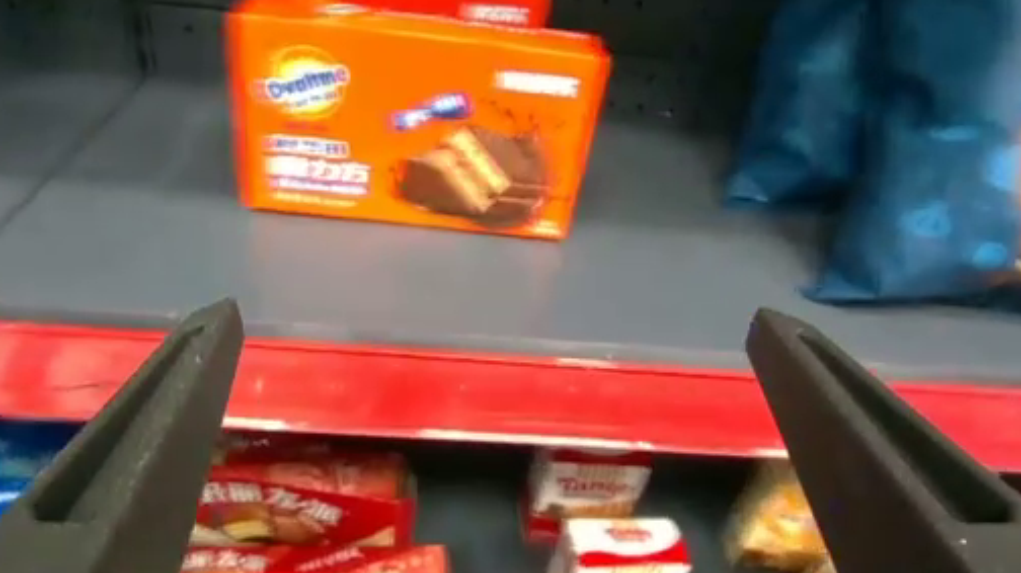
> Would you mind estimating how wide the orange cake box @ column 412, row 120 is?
approximately 10.2 cm
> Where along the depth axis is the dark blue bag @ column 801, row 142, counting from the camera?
approximately 42.3 cm
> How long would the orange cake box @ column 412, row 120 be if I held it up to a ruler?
approximately 18.2 cm
